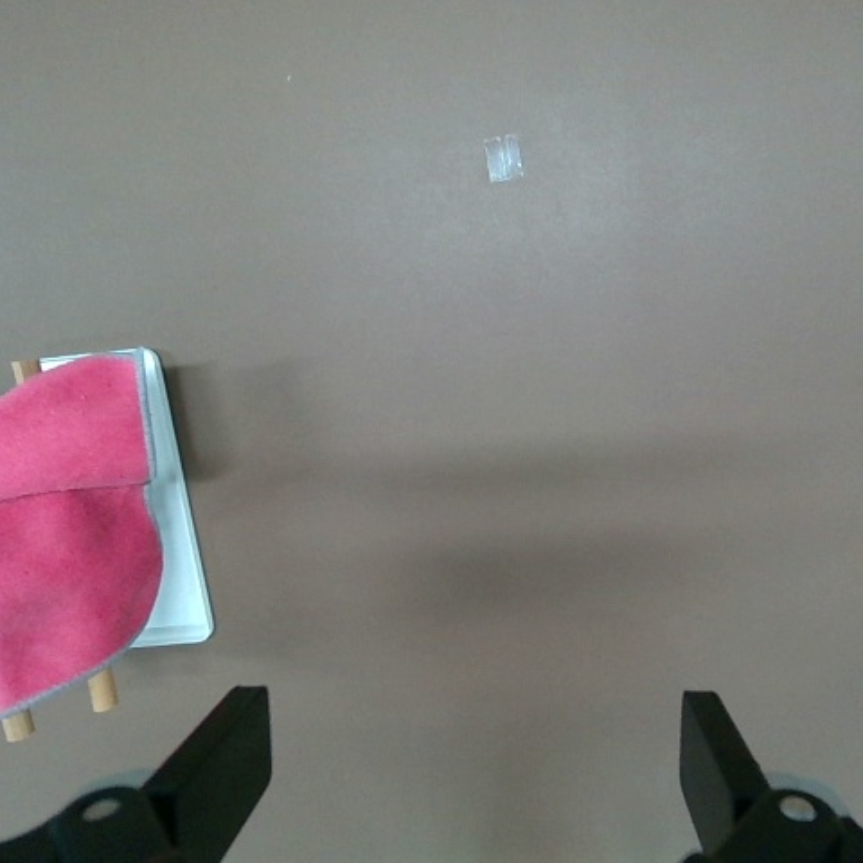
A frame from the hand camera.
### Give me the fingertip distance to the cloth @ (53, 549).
Measured at the fingertips, my distance to the cloth is 39.8 centimetres.

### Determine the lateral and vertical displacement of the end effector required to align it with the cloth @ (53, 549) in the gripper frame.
Aligning the claw with the cloth @ (53, 549) in the gripper's frame takes 28.9 centimetres left and 3.2 centimetres down.

